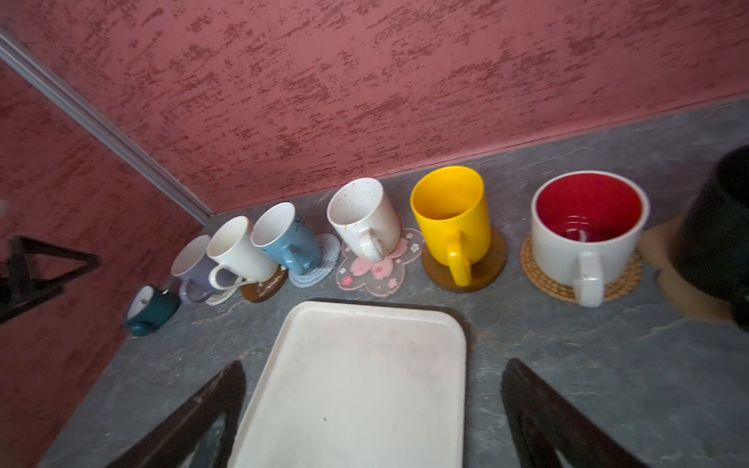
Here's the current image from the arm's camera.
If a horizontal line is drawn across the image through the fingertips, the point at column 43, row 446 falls below it.
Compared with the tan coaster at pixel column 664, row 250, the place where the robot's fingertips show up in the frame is lower.
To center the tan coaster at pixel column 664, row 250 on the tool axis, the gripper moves 0.30 meters to the right and 0.05 meters down.
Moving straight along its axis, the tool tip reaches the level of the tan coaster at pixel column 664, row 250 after 0.17 meters.
